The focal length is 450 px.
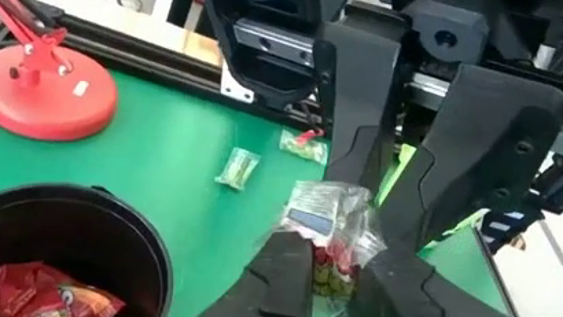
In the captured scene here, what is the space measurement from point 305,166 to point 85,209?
1.172ft

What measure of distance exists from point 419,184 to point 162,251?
0.240 m

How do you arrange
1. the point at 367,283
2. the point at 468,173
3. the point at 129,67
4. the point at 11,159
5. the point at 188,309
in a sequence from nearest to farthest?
the point at 367,283 < the point at 468,173 < the point at 188,309 < the point at 11,159 < the point at 129,67

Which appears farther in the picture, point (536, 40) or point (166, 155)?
point (166, 155)

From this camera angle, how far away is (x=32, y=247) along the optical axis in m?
0.342

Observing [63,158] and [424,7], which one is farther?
[63,158]

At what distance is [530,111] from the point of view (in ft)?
0.378

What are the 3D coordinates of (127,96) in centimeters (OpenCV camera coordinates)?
(-20.3, -8.1, 58.6)

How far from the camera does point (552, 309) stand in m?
2.113

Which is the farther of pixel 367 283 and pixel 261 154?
pixel 261 154

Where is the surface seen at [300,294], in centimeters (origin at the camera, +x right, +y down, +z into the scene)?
(0.3, 2.0, 6.7)

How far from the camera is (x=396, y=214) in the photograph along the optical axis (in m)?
0.120

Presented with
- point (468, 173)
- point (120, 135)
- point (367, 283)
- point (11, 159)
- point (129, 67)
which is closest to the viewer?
point (367, 283)

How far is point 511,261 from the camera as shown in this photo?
7.320ft

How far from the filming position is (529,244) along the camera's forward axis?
2.419m

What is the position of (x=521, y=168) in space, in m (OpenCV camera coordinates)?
(0.071, 0.003, 0.131)

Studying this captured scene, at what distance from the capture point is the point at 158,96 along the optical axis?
2.011 feet

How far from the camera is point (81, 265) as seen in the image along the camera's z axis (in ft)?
1.199

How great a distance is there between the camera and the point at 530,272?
2237 mm

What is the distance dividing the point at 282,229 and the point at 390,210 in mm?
39

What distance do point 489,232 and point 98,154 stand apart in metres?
0.755

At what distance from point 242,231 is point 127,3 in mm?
2179

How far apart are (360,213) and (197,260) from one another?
1.268 ft
